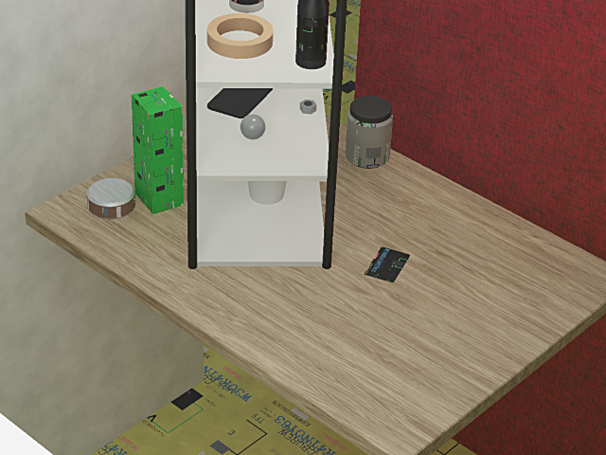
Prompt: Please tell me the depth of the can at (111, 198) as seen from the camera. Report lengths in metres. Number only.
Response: 2.65

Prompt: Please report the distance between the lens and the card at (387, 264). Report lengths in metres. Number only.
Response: 2.58

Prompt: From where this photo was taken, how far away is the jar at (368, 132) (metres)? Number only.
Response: 2.76

